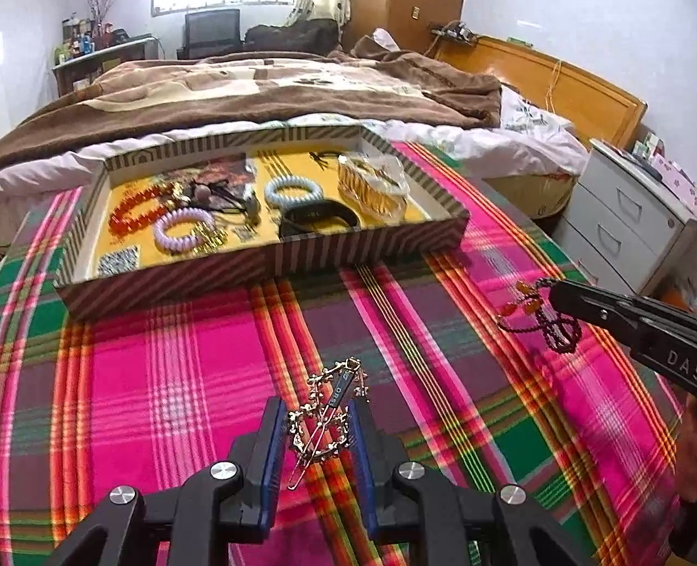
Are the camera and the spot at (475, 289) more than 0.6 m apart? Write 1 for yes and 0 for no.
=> 0
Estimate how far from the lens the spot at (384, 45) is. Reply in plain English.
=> Around 1.705 m.
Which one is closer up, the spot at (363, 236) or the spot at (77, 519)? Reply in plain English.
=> Going with the spot at (77, 519).
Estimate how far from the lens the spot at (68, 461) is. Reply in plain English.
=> The depth is 0.114 m.
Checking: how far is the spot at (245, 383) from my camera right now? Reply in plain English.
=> I'd estimate 0.173 m.
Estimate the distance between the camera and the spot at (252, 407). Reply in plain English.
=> Roughly 0.164 m from the viewpoint.
